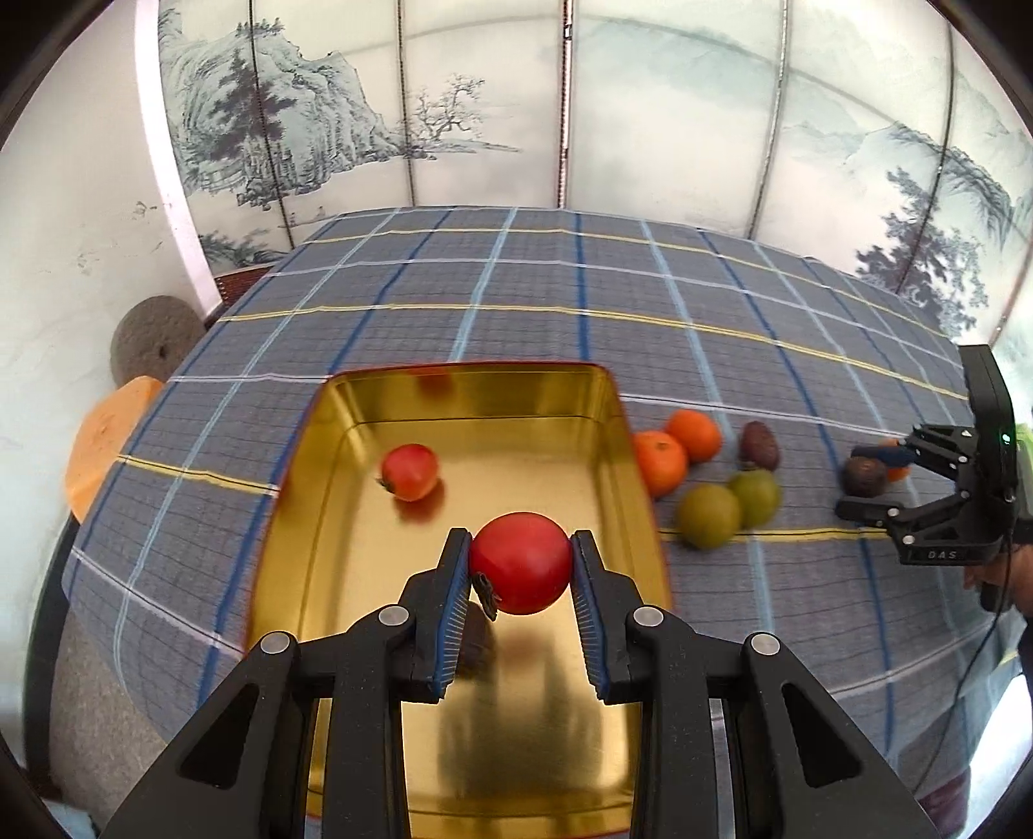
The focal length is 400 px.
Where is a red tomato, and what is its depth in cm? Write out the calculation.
Pixel: (521, 552)
Edges: (491, 521), (555, 600)
Size in pixels = √((555 - 491)² + (600 - 521)²) = 102 px
Real size ≈ 2.8 cm
Depth = focal length × real size / size in pixels = 400 × 2.8 / 102 = 11.0 cm
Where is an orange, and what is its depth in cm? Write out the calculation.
Pixel: (662, 458)
Edges: (652, 430), (672, 490)
Size in pixels = √((672 - 652)² + (490 - 430)²) = 63 px
Real size ≈ 3.6 cm
Depth = focal length × real size / size in pixels = 400 × 3.6 / 63 = 22.9 cm
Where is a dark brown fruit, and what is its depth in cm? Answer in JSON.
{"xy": [758, 446], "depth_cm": 22.4}
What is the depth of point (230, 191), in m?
0.933
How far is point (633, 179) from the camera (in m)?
0.760
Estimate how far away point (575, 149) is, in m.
0.726
